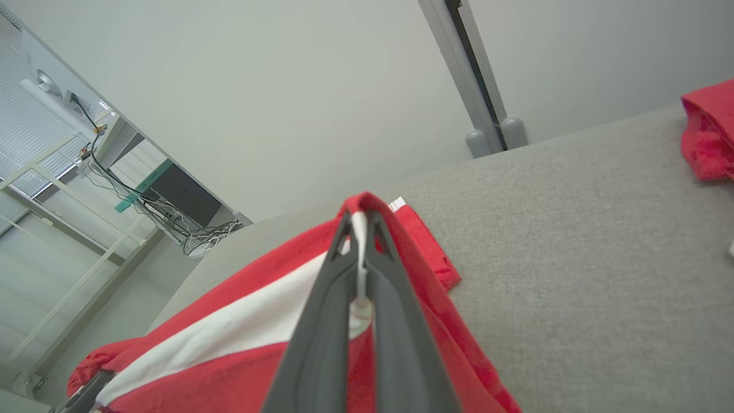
[INFO] depth at the spot at pixel [317, 210]: 476mm.
[INFO] farther from camera (the spot at pixel [511, 179] vs the spot at pixel [174, 92]): The spot at pixel [174, 92].
[INFO] estimated depth of the spot at pixel [574, 350]: 152mm.
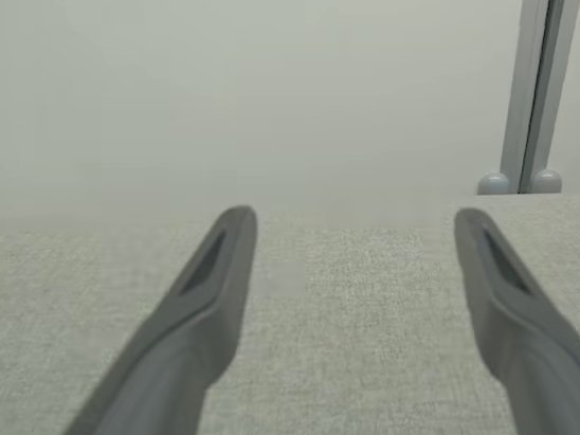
[INFO] depth at the spot at pixel [288, 60]: 587mm.
[INFO] farther from camera (the spot at pixel [383, 249] vs the spot at pixel [16, 66]): The spot at pixel [16, 66].
[INFO] estimated depth of the spot at pixel [18, 224]: 376mm.
